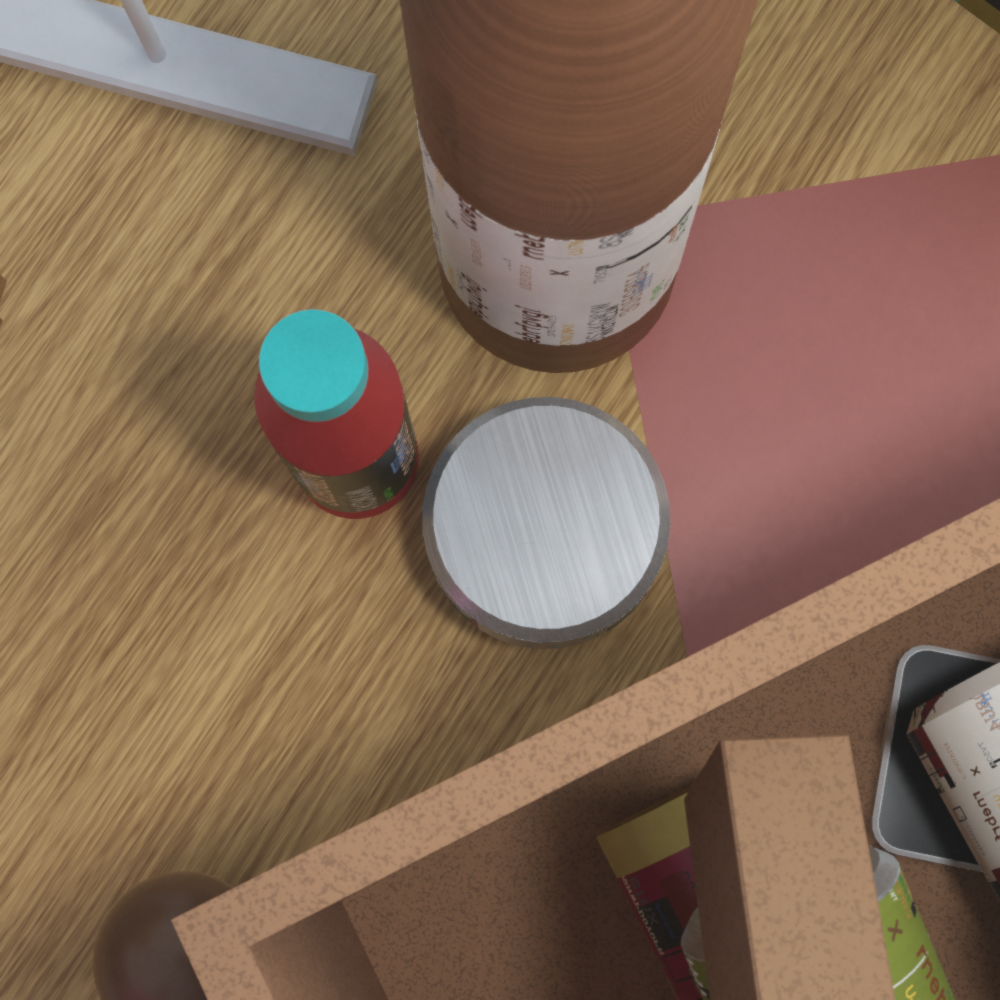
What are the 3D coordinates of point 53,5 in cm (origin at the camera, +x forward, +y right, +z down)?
(67.2, -16.6, -18.4)

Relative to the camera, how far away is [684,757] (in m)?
0.631

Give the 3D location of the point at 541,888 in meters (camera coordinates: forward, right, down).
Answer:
(0.624, 0.014, 0.134)

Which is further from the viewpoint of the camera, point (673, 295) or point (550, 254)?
point (673, 295)

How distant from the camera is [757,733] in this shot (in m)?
0.632

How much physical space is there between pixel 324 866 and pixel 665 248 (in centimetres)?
23.1

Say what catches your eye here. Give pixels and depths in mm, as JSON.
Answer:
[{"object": "can", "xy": [545, 522], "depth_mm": 613}]

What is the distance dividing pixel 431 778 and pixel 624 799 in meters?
0.068

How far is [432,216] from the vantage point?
580mm

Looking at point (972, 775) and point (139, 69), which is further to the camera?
point (139, 69)

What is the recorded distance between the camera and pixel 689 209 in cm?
53.8

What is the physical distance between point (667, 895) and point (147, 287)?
0.289m

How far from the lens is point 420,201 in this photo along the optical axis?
26.38 inches

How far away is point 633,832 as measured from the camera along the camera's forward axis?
1.890 ft

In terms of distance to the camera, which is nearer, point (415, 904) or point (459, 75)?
point (459, 75)

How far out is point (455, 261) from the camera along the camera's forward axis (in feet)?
1.905

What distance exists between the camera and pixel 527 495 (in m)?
0.615

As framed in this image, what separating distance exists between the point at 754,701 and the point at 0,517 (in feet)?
0.912
